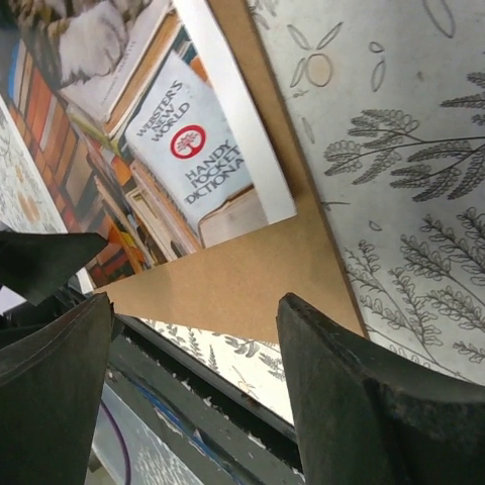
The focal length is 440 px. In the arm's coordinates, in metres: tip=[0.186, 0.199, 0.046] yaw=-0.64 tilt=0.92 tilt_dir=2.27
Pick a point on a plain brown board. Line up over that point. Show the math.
Plain brown board: at (214, 292)
Spot straight below the gripper: (279, 251)
Error right in the image: about -0.037 m
Error up in the image: about -0.051 m
Image right, in the arm's axes = (cos(yaw), sin(yaw)) = (cos(-0.64), sin(-0.64)) = (0.802, -0.597)
Image up, in the arm's axes = (-sin(yaw), cos(yaw)) = (0.597, 0.802)
Move = error right * image right + error up * image up = -0.037 * (0.802, -0.597) + (-0.051) * (0.597, 0.802) = (-0.060, -0.019) m
New position = tip + move = (0.186, 0.199) + (-0.060, -0.019) = (0.126, 0.180) m
Distance to move = sqrt((-0.060)^2 + (-0.019)^2) = 0.063 m
Already lined up (within 0.02 m)? 0.063 >= 0.02, so no
